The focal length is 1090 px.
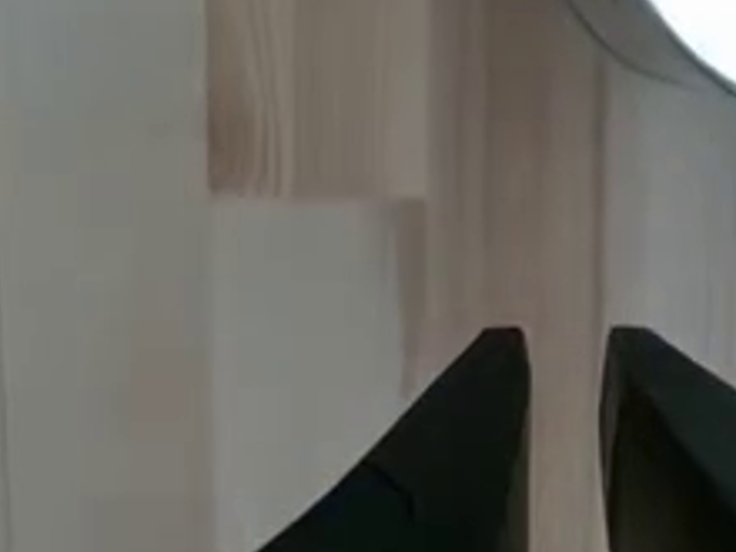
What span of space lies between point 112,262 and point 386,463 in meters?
0.160

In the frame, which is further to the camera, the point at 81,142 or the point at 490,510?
the point at 81,142

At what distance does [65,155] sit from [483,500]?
171 millimetres

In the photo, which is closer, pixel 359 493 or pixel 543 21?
pixel 359 493

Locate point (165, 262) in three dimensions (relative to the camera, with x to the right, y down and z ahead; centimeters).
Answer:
(-4.0, -0.3, 22.5)

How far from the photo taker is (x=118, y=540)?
24.0cm

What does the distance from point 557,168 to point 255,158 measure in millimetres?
60

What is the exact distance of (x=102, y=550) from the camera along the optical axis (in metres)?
0.241

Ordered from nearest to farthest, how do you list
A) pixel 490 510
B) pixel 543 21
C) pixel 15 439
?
1. pixel 490 510
2. pixel 543 21
3. pixel 15 439

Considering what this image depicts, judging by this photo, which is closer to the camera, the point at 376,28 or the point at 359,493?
the point at 359,493

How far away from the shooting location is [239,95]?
216mm

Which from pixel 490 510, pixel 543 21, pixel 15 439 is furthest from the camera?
pixel 15 439

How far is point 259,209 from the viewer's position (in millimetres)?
221

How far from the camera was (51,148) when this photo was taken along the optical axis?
0.729ft

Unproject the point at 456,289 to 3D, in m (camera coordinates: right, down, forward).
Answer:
(0.018, 0.002, 0.221)

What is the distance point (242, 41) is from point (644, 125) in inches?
3.18

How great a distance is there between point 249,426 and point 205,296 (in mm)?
29

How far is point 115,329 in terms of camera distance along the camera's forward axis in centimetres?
22.9

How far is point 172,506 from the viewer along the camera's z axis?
0.778 ft

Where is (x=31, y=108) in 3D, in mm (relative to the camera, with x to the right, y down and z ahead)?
(-66, -34, 221)

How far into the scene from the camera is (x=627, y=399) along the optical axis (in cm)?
9.2

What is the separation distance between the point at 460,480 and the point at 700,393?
25 mm

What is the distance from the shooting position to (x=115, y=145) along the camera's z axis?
0.221m
